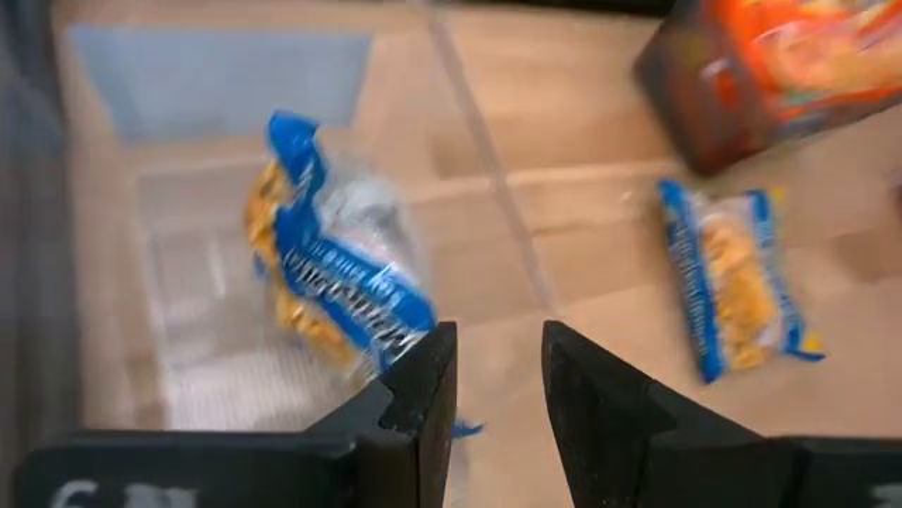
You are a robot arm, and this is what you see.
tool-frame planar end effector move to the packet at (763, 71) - 197 millimeters right / 70 millimeters up.
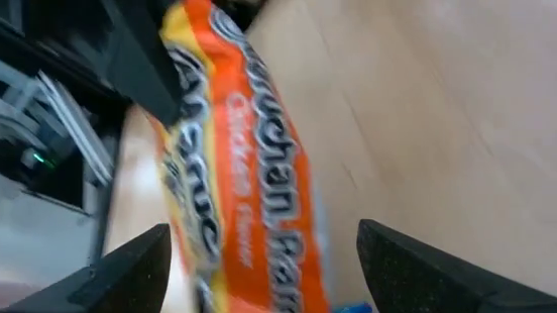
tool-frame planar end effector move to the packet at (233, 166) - 11 millimeters left / 25 millimeters up.
